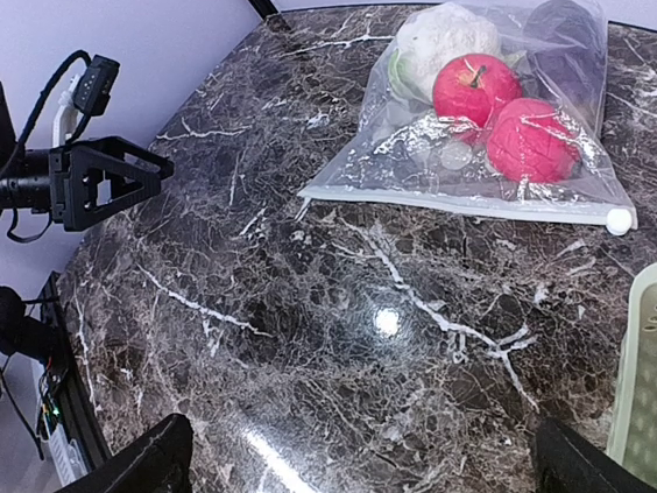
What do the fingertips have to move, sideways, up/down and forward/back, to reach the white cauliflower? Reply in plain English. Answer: 7.3 cm to the right, 12.0 cm up and 31.1 cm forward.
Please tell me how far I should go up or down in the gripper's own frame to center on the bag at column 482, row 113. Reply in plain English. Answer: Nudge it 5.3 cm up.
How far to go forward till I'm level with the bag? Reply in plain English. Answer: About 23.4 cm along the axis.
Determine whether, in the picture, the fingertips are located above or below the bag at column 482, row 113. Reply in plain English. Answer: In the picture, the fingertips are below the bag at column 482, row 113.
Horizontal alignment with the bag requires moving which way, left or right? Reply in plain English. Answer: Pretty sure it's right.
